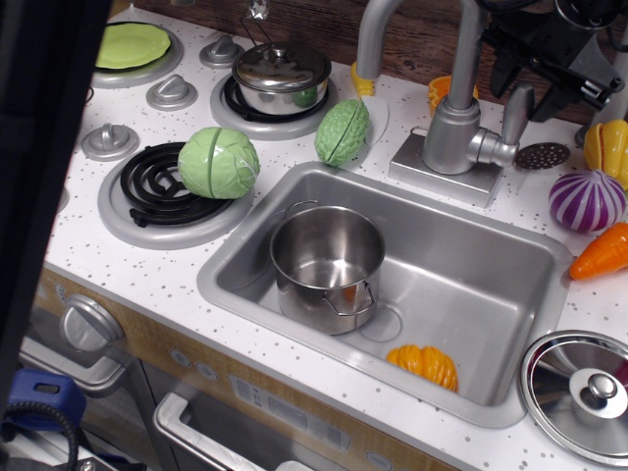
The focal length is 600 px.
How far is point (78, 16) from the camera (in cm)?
12.7
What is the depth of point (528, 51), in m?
0.428
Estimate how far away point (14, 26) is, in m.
0.119
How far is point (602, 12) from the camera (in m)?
0.360
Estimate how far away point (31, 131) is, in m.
0.134
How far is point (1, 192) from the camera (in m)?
0.137
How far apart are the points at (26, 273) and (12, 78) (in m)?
0.053
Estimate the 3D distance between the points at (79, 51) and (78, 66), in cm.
0.3
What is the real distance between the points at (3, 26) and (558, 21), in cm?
35.3
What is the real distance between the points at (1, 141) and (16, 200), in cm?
1.6
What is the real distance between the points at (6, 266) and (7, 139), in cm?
3.5
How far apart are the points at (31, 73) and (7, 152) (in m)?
0.019
